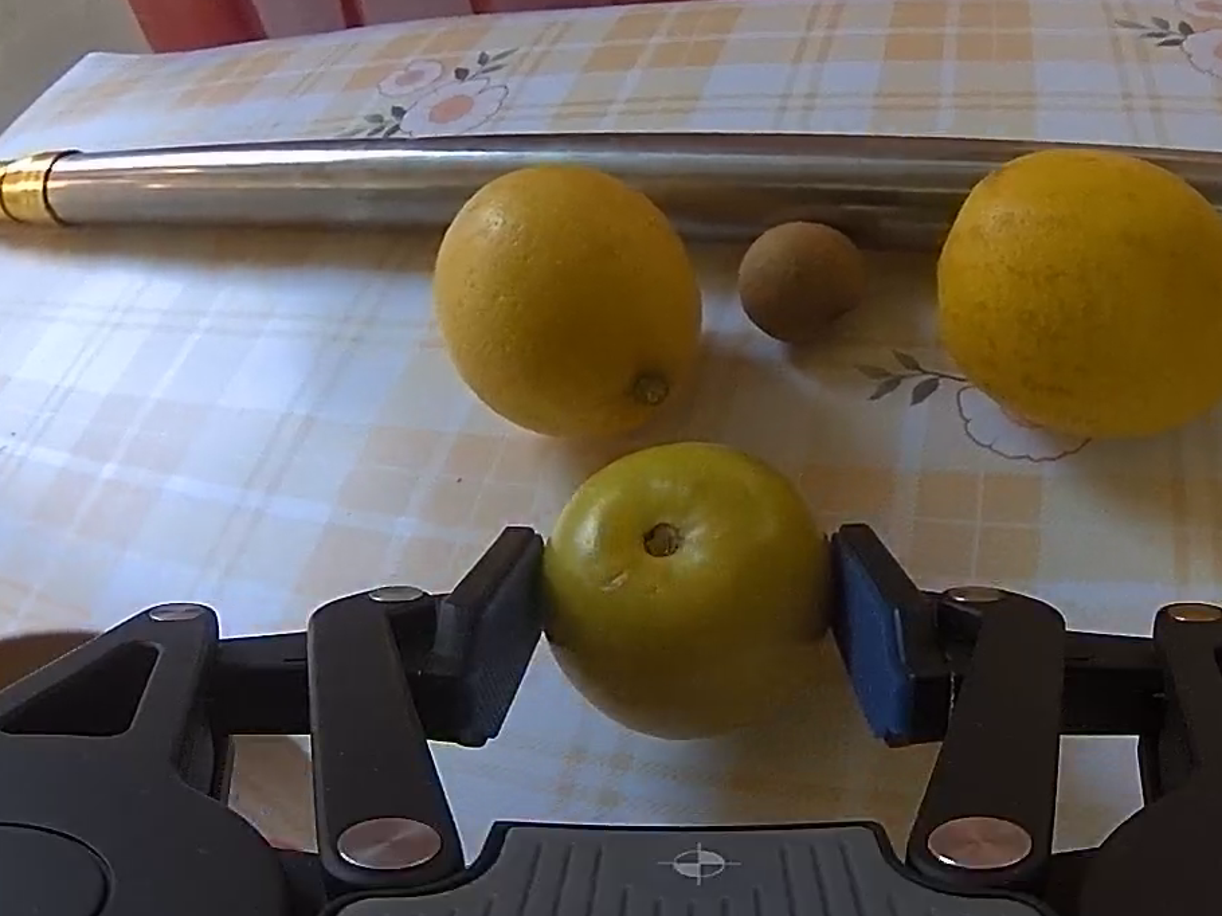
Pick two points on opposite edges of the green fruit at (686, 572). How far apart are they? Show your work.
Real size ≈ 4.1 cm
Edge pixels: (686, 443), (686, 736)
Size in the image = 736 − 443 = 293 px
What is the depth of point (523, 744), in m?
0.175
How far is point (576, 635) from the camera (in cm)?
13.1
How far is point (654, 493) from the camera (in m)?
0.137
